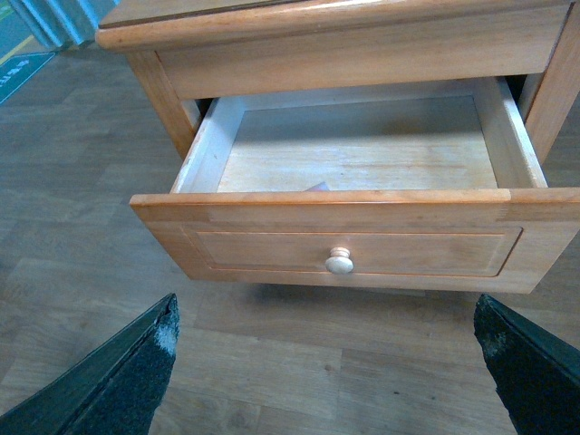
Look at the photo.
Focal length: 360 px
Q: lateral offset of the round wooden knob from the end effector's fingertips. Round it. It comes to 4 centimetres to the right.
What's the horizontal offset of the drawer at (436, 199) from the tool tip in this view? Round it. Just about 10 centimetres to the right.
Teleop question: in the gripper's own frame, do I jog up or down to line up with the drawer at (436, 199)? The gripper should go down.
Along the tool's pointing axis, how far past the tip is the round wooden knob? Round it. 19 centimetres from the fingertips.
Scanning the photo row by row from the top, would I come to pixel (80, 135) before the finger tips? Yes.
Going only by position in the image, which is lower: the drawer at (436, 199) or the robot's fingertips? In the image, the robot's fingertips appear lower than the drawer at (436, 199).
